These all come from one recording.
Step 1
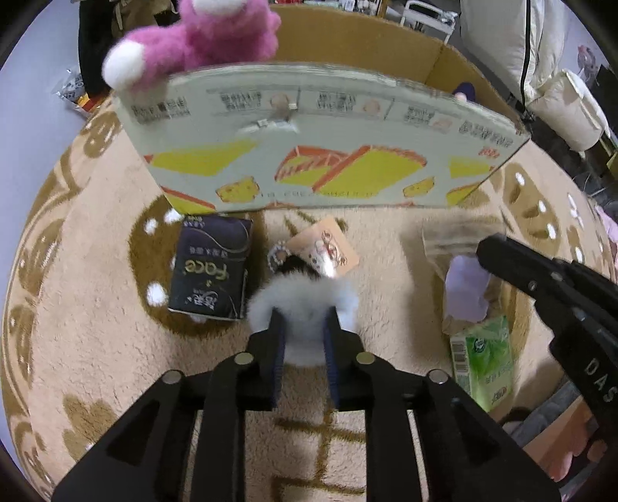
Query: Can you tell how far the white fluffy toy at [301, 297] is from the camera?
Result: 4.5 in
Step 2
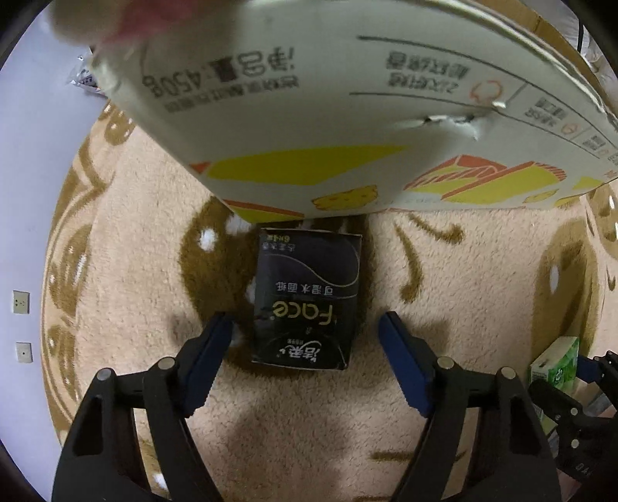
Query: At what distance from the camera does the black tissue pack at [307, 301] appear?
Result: 4.0 in
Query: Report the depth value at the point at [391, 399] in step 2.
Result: 4.3 in
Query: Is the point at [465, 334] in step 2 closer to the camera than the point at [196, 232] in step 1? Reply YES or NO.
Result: YES
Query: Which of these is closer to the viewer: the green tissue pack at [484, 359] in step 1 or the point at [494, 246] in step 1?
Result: the point at [494, 246] in step 1
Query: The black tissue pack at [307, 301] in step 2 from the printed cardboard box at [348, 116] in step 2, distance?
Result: 3.0 in
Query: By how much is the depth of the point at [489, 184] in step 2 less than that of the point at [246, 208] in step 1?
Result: 3.3 in
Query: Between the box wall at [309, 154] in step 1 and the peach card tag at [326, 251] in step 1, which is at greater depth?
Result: the peach card tag
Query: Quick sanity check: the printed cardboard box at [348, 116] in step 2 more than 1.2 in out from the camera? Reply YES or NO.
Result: YES
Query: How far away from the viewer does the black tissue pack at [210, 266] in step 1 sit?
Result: 5.2 in
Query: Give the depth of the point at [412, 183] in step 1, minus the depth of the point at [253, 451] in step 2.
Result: 1.8 in
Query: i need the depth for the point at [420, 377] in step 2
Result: 2.6 in
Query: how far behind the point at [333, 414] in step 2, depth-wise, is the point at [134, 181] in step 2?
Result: 1.4 in
